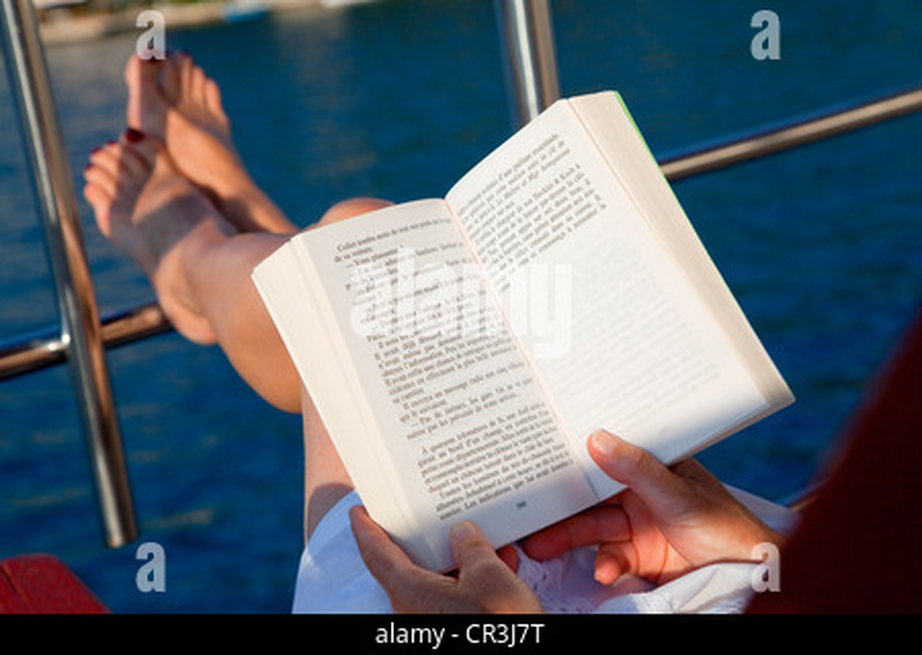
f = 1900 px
[INFO] the open book at x=517, y=334 width (real): 8.1 in
[INFO] the book page at x=599, y=295 end-to-end length: 6.8 in
[INFO] 3D distance between the book page at x=599, y=295 and the open book at x=517, y=334: 2.0 in
[INFO] the book page at x=599, y=295 range from camera: 36.1 in
